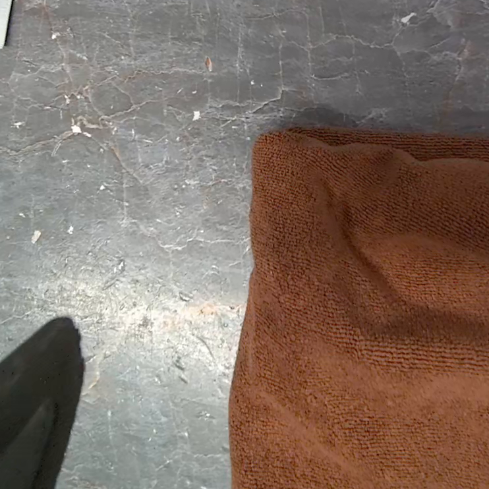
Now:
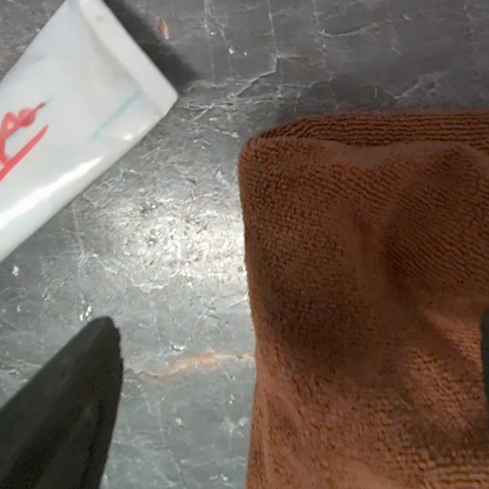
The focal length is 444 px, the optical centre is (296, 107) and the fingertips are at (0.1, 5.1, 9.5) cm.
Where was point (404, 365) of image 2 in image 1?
[349, 279]
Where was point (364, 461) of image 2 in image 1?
[319, 332]
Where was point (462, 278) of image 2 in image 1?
[386, 219]
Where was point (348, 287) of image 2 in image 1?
[317, 220]
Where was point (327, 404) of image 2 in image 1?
[298, 293]
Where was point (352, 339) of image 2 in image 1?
[317, 253]
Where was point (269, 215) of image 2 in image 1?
[271, 173]
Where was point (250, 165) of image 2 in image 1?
[261, 145]
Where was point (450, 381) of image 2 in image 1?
[378, 295]
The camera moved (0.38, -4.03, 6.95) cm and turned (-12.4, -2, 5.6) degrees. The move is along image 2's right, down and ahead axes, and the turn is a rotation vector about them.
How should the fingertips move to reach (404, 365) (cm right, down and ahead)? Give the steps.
Match in image 1: (349, 279)
Lens distortion: small
Without the rotation = (349, 279) rotated by (12.4, 2, -5.6) degrees = (373, 170)
Disparity in y = 170 - 365 = -195 px
Pixels from centre = 170 - 107 = 63 px
Depth = (focal length * move down - pixels from centre * move ahead) / disparity = (444 * (-4.03) - 63 * 6.95) / (-195) = (-1789.32 - 437.85) / (-195) = -2227.17 / (-195) = 11.4 cm
Right of the camera ~ 2.8 cm
Down from the camera ~ 6.2 cm
From the fingertips = (right, down, depth) - fingertips = (2.8, 6.2, 11.4) - (0.1, 5.1, 9.5) = (2.7, 1.1, 1.9) cm
Between the fingers? no
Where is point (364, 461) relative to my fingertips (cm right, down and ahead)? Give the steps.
Match in image 1: (319, 332)
Lens distortion: small
Without the rotation = (319, 332) rotated by (12.4, 2, -5.6) degrees = (348, 219)
Disparity in y = 219 - 461 = -242 px
Pixels from centre = 219 - 107 = 112 px
Depth = (focal length * move down - pixels from centre * move ahead) / disparity = (444 * (-4.03) - 112 * 6.95) / (-242) = (-1789.32 - 778.4) / (-242) = -2567.72 / (-242) = 10.6 cm
Right of the camera ~ 1.6 cm
Down from the camera ~ 7.9 cm
From the fingertips = (right, down, depth) - fingertips = (1.6, 7.9, 10.6) - (0.1, 5.1, 9.5) = (1.5, 2.8, 1.1) cm
Between the fingers? no
